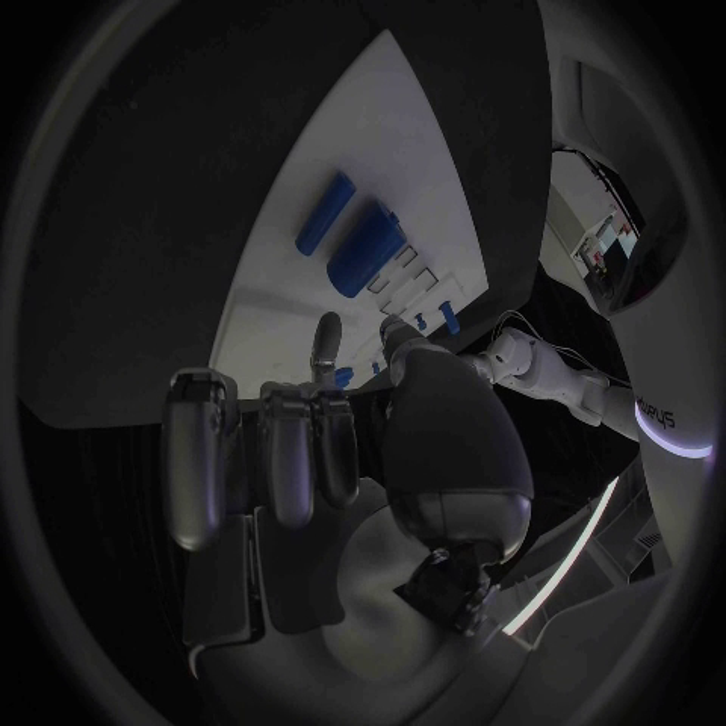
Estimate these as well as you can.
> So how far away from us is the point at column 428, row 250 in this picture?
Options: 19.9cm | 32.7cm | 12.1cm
19.9cm
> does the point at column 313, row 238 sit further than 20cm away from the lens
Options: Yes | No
No
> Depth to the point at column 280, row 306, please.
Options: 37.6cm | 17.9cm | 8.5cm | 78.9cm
17.9cm
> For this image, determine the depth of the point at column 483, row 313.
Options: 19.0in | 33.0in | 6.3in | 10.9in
19.0in
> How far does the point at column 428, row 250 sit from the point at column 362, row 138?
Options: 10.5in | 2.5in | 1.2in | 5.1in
5.1in
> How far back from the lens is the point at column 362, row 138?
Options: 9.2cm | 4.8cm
9.2cm
